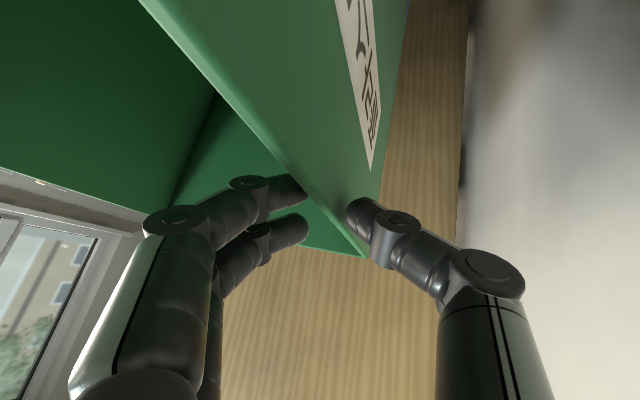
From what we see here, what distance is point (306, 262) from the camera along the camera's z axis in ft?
1.362

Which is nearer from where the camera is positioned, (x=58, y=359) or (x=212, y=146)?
(x=212, y=146)

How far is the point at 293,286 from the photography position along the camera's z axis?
406 mm

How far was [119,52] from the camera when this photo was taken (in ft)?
0.934

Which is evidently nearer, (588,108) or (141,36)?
(588,108)

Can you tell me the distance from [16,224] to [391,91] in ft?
6.080

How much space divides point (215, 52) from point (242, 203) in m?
0.058

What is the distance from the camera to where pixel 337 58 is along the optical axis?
0.097 meters

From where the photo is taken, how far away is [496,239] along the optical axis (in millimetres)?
277

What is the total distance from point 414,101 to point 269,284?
424 millimetres

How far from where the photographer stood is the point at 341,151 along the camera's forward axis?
0.117 metres

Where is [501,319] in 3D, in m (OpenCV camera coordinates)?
(0.043, 0.029, 0.060)

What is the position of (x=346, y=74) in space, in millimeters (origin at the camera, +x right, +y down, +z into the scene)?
(12, -55, 110)

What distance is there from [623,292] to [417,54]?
0.517 metres

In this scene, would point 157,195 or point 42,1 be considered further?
point 157,195

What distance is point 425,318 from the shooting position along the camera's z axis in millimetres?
356

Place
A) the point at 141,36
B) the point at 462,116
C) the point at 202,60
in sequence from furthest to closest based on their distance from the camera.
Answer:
the point at 462,116 > the point at 141,36 > the point at 202,60

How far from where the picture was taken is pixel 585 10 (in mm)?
189

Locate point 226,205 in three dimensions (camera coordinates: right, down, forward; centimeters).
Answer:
(-3.2, 0.2, 8.7)

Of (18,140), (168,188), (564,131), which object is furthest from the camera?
(168,188)

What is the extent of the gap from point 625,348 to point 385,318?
0.879 feet

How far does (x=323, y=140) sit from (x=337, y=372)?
375 millimetres

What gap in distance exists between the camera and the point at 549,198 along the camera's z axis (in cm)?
19.8
